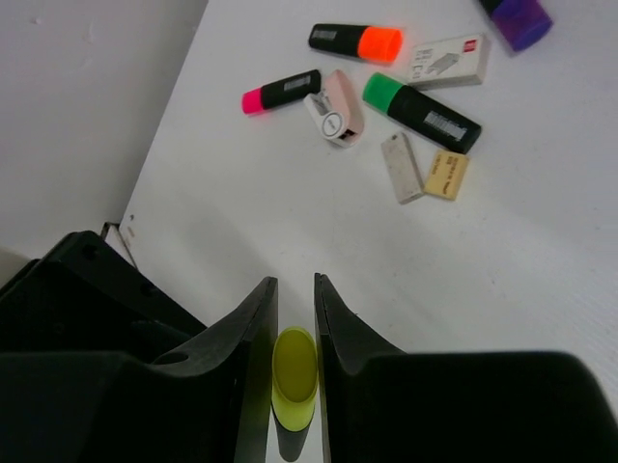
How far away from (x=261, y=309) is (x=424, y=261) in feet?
0.688

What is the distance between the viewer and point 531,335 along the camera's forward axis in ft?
0.784

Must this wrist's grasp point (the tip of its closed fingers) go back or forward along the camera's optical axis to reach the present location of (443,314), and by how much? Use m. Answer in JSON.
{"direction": "forward", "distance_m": 0.128}

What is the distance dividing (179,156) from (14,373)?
550 millimetres

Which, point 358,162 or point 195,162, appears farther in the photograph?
point 195,162

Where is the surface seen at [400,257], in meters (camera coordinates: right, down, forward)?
(0.071, 0.018, 0.304)

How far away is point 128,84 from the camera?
582 mm

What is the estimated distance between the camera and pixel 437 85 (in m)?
0.288

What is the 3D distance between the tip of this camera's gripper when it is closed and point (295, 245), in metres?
0.231

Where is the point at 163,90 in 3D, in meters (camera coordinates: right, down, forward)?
(-0.240, -0.235, 0.618)

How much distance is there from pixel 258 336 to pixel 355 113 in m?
0.280

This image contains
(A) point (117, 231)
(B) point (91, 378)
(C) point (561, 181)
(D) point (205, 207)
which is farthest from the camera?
(A) point (117, 231)

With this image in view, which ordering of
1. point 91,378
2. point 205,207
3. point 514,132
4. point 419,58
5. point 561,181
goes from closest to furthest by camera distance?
point 91,378 → point 561,181 → point 514,132 → point 419,58 → point 205,207

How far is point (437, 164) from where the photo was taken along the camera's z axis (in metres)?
0.276

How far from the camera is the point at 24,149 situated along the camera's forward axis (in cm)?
54.2

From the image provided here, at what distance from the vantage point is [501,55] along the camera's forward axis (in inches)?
10.42

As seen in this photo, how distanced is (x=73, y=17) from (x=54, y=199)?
273 mm

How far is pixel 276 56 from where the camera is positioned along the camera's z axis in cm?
42.3

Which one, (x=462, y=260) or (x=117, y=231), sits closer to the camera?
(x=462, y=260)

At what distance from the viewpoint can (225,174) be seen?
0.468 m

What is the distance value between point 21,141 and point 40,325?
1.630 feet

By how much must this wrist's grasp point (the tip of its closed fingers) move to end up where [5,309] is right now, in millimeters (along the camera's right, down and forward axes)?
(-126, 13, 13)

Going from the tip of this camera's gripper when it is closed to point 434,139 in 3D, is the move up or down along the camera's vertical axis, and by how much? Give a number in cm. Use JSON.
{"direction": "up", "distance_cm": 9.0}

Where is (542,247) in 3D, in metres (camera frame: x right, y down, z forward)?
(0.146, 0.008, 0.239)

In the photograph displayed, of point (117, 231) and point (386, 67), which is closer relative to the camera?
point (386, 67)

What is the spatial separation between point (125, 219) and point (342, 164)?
0.457m

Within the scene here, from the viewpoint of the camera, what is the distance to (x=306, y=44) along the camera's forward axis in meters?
0.393
